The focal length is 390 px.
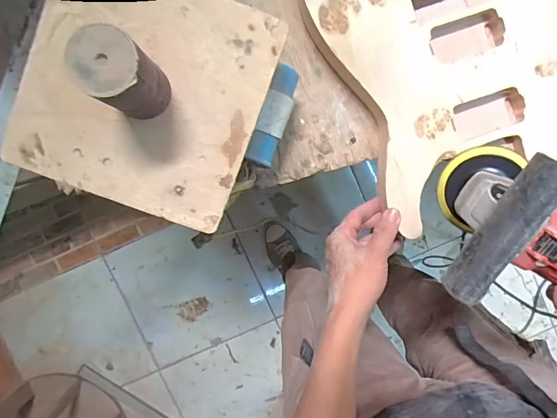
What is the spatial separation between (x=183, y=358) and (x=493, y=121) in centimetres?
111.5

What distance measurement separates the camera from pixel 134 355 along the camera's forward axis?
1244mm

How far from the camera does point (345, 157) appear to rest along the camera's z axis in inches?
18.99

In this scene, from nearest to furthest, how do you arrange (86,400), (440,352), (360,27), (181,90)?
(181,90), (360,27), (440,352), (86,400)

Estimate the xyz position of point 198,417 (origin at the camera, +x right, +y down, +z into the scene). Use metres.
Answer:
(-0.255, 0.660, 1.251)

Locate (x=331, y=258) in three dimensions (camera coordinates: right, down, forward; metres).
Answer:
(0.060, 0.055, 0.439)

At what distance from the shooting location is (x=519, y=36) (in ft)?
1.41

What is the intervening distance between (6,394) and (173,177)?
3.989 ft

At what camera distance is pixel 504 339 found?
576mm

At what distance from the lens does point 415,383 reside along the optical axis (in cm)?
48.3

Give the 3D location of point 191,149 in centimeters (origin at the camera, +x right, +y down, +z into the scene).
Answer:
(-7.7, -5.3, 35.0)

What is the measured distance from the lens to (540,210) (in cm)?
27.5

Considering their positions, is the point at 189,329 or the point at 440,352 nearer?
the point at 440,352

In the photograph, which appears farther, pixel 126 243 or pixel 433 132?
pixel 126 243

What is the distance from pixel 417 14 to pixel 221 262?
0.94 m

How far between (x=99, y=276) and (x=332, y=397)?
105.1 cm

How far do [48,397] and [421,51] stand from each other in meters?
1.35

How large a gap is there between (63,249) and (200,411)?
66.4 centimetres

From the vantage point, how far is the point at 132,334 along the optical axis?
4.039ft

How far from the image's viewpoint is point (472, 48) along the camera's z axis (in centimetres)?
44.2

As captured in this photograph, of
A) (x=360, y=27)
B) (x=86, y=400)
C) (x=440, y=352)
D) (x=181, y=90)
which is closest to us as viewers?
(x=181, y=90)

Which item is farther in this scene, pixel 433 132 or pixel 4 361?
pixel 4 361

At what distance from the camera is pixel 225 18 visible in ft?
1.12
